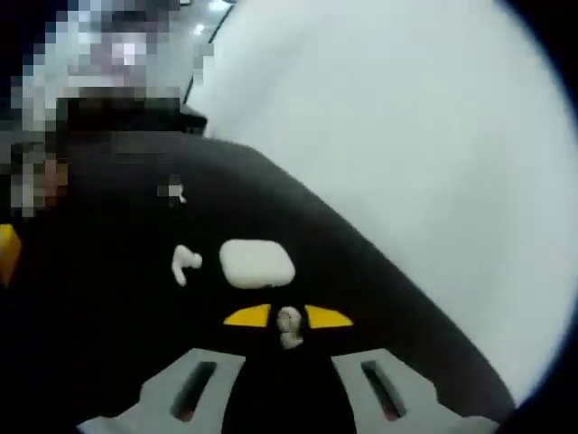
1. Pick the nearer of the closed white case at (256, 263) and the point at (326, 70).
The closed white case at (256, 263) is closer to the camera.
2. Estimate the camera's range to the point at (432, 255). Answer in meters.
0.254m or so.
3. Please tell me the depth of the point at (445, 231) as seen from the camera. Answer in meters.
I'd say 0.236m.
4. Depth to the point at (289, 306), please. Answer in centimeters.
It's about 13.7cm away.
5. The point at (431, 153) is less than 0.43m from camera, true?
yes
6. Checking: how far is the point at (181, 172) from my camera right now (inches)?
9.9in.
